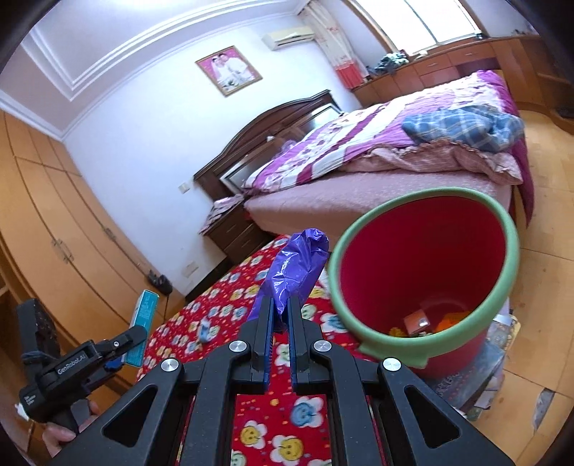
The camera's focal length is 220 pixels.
How far is the framed portrait at pixel column 230, row 70 from the round red bucket at pixel column 423, row 258? Report lengths in centimeters.
Answer:
277
Would the framed portrait at pixel column 230, row 70 be more than 100 centimeters from the camera in this shot? (yes/no)
Answer:
Yes.
At what distance from the camera does the round red bucket at pixel column 423, row 258 appear? Report lengths in centimeters.
Answer:
33
